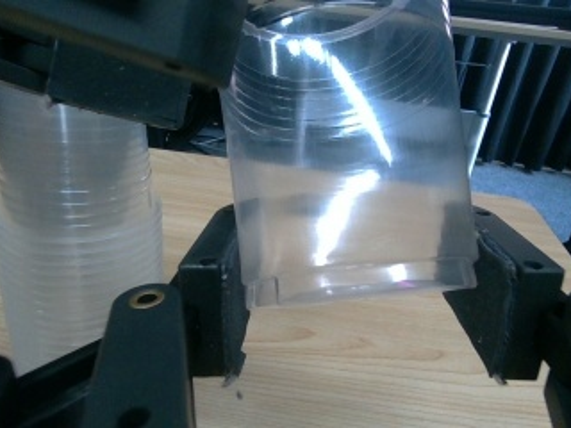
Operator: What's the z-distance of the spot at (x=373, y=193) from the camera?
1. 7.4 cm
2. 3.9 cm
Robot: 1.
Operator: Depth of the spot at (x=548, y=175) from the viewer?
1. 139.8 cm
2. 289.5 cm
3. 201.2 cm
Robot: 3.
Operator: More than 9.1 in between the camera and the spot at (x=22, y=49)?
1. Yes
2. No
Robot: 2.
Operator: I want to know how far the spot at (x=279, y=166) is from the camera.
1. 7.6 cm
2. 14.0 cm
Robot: 1.
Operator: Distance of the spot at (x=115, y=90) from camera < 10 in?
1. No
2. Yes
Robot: 2.
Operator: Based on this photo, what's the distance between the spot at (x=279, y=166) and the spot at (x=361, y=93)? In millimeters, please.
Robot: 21 mm
